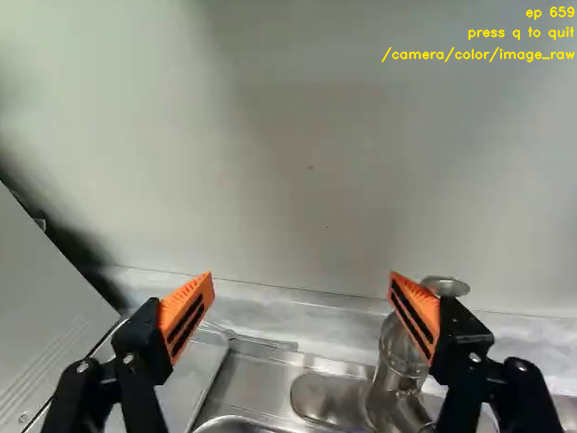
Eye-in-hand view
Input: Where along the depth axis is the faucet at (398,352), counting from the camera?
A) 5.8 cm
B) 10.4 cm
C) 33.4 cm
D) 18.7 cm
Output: D
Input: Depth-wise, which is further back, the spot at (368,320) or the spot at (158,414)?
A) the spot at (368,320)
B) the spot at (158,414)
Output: A
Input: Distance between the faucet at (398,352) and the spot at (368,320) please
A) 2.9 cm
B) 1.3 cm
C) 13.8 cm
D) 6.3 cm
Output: C
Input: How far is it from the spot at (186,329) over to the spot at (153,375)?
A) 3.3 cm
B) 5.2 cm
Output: A
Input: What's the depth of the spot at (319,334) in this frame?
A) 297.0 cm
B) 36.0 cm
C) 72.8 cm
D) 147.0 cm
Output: B
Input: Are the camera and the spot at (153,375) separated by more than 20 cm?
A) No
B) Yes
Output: A
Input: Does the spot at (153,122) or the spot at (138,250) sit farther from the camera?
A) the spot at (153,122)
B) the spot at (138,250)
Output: B
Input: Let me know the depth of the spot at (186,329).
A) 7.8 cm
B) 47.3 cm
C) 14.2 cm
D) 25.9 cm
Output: C
